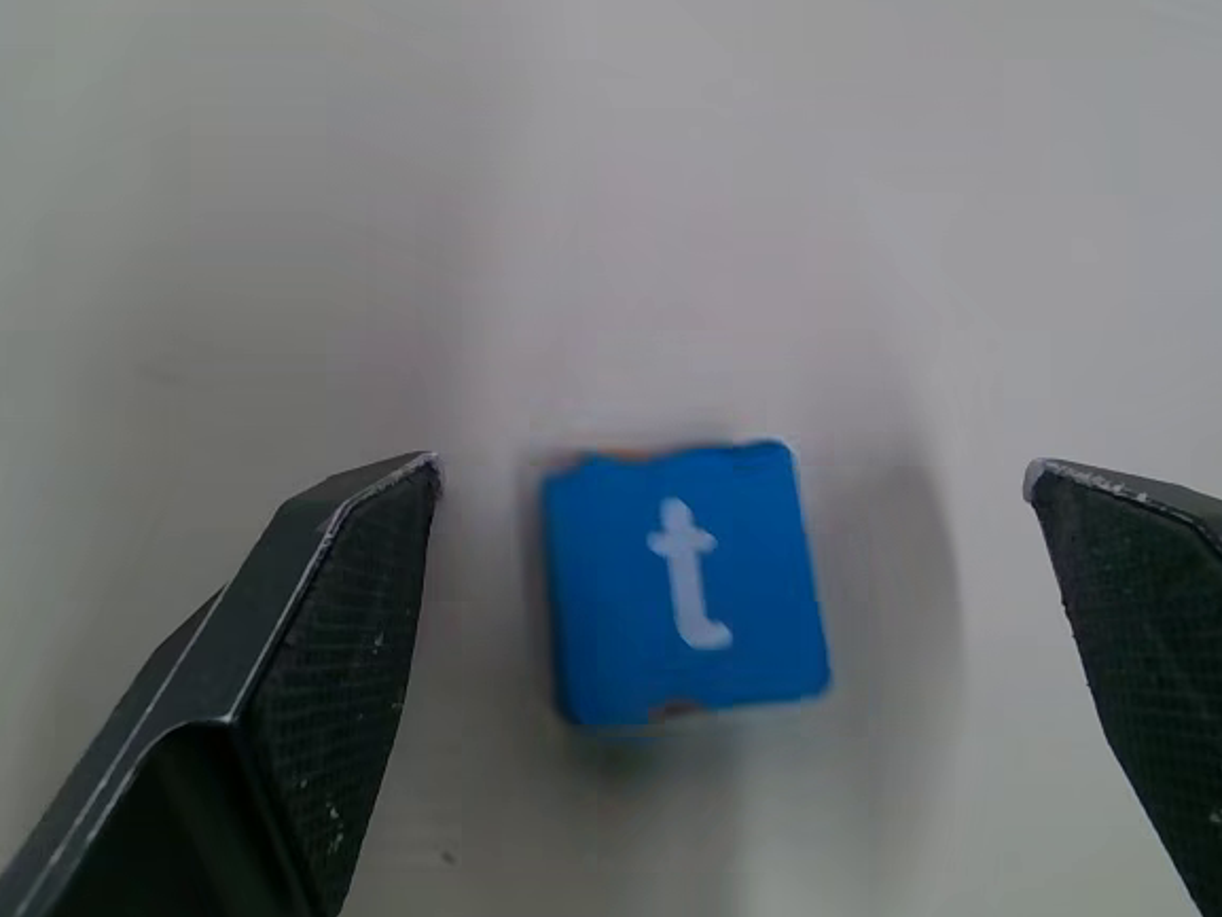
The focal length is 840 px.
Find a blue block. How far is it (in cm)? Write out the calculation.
Pixel: (685, 602)
Edge pixels: (550, 597), (810, 571)
Apparent size = √((810 - 550)² + (597 - 571)²) = 261 px
Real size ≈ 3.0 cm
Depth = focal length × real size / apparent size = 840 × 3.0 / 261 = 9.7 cm
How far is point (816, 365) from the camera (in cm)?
11.5
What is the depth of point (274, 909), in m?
0.065
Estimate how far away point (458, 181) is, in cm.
11.8
